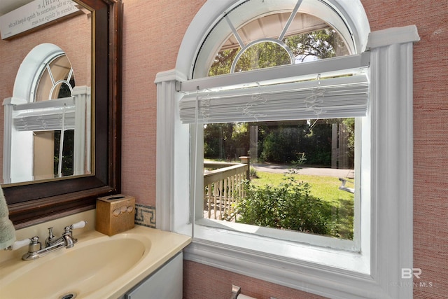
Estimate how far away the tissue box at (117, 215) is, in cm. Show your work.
Opposite edges: (114, 194), (114, 234)
True size ~ 20.3 cm
Apparent size = 234 - 194 = 40 px
Focal length ~ 200 px
Depth = focal length * true size / apparent size = 200 * 20.3 / 40 = 101.5 cm
